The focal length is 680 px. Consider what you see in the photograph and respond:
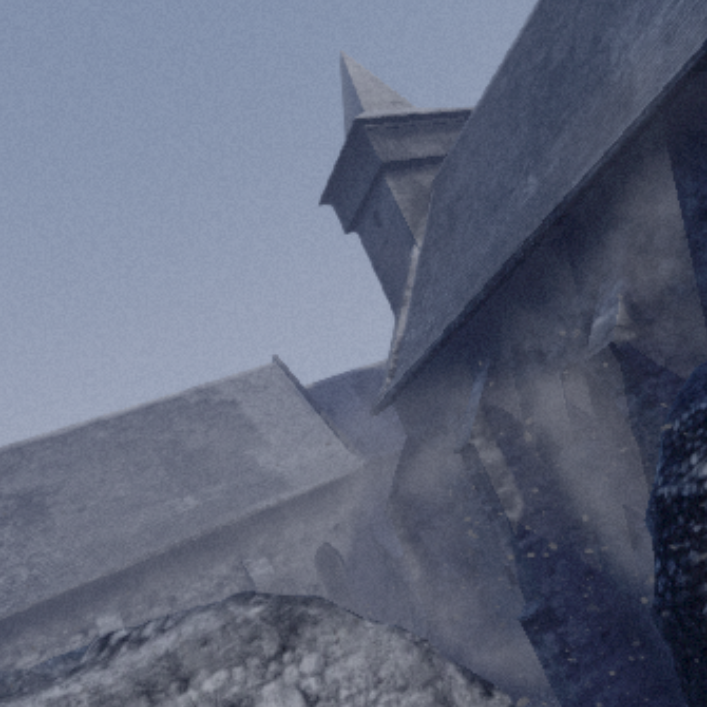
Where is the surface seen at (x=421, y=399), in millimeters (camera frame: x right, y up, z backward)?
(1659, -980, -16305)

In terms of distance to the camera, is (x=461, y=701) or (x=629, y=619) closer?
(x=461, y=701)

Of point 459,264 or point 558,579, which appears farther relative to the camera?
point 459,264

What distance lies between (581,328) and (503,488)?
10.8 ft

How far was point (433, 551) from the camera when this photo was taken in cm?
1658

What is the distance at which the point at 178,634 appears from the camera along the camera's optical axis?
491cm

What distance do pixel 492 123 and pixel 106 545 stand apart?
17.2 meters

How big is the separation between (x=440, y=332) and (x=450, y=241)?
3.27m

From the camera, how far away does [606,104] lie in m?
9.37

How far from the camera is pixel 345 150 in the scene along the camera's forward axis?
823 inches

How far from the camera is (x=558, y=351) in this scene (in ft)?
37.4

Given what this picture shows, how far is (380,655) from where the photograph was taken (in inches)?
196

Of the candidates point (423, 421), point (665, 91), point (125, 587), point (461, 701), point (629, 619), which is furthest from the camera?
point (125, 587)

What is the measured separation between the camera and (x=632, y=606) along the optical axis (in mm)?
11675

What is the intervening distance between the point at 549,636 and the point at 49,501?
60.2 feet

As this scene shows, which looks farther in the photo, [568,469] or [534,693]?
[534,693]

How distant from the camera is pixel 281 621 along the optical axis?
16.3ft

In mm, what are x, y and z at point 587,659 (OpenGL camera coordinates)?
(3776, -4725, -11459)

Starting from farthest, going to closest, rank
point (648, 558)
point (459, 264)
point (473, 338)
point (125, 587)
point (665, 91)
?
1. point (125, 587)
2. point (459, 264)
3. point (473, 338)
4. point (648, 558)
5. point (665, 91)

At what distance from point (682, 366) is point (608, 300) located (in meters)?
1.30

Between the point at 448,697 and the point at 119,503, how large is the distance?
69.0 ft

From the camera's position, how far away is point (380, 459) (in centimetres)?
2617

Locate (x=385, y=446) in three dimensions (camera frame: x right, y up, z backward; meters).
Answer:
(1.31, -3.27, -26.42)
